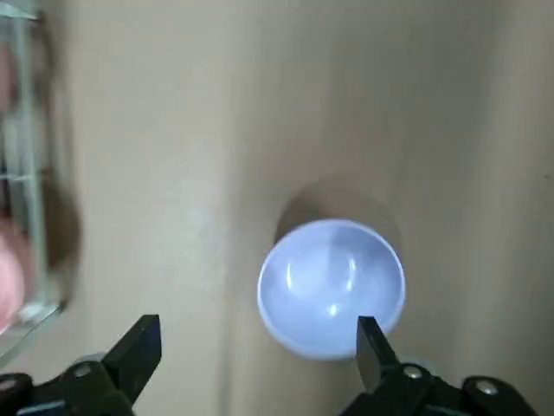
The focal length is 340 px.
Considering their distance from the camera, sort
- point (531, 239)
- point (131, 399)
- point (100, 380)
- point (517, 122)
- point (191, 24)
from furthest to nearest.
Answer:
point (531, 239) → point (517, 122) → point (191, 24) → point (131, 399) → point (100, 380)

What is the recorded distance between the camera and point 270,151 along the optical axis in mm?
329

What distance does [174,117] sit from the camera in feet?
1.053

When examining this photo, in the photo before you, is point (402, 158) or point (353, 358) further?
point (353, 358)

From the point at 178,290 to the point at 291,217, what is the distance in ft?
0.474

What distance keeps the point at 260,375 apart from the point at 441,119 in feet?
1.099

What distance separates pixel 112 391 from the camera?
0.267ft

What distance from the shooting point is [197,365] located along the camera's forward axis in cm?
37.9

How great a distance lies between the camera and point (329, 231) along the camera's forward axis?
13.49 inches

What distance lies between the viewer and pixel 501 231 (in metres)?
0.351

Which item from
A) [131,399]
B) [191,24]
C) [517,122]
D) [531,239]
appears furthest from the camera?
[531,239]

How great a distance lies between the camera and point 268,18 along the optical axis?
304 mm

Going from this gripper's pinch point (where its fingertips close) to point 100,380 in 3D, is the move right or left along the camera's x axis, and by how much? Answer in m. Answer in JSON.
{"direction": "left", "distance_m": 0.041}

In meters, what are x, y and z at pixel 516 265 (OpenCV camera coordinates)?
(0.257, 0.057, 0.360)

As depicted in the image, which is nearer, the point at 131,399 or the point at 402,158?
the point at 131,399

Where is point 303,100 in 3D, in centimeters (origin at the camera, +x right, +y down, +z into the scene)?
(2.4, -10.7, 31.9)

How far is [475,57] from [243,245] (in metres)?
0.288

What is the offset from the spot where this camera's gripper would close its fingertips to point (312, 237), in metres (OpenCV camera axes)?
(0.043, -0.025, 0.188)

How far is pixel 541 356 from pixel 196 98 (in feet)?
1.556

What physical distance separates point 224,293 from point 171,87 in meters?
0.214

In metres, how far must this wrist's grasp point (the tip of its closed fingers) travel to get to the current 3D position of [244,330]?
0.230

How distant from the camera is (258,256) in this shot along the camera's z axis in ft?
1.157

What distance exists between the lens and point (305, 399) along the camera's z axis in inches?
15.37

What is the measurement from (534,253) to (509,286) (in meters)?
0.044

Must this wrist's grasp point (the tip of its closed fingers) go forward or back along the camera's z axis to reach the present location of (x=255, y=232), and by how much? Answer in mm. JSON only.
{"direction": "forward", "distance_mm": 191}

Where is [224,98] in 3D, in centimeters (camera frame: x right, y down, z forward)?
(-5.1, -10.8, 31.8)

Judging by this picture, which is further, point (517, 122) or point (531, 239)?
point (531, 239)
